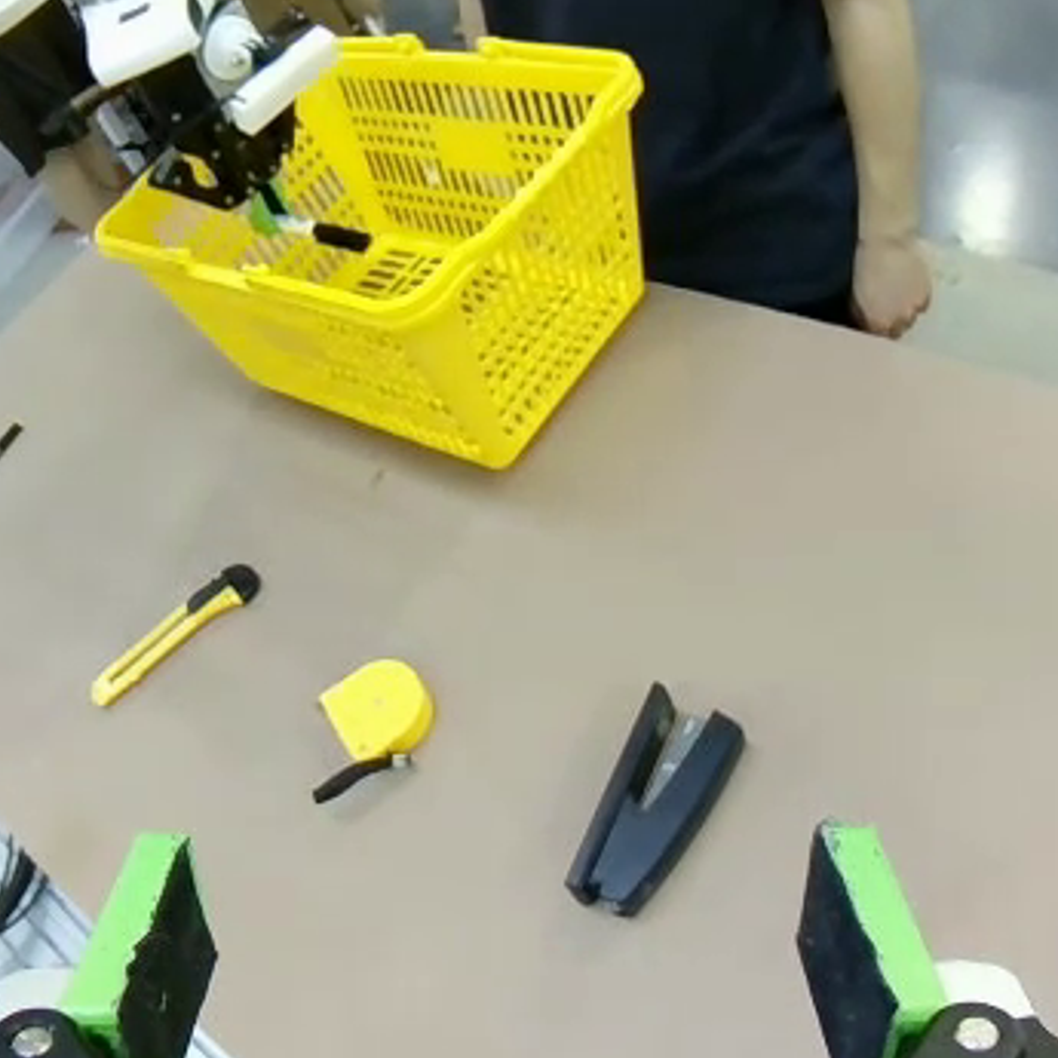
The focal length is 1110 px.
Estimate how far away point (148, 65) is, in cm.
58.9
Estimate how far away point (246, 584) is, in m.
0.76
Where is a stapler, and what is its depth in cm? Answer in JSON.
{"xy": [679, 759], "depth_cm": 57.0}
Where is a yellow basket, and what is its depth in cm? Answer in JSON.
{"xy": [479, 170], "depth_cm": 82.7}
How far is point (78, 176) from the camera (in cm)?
239.0
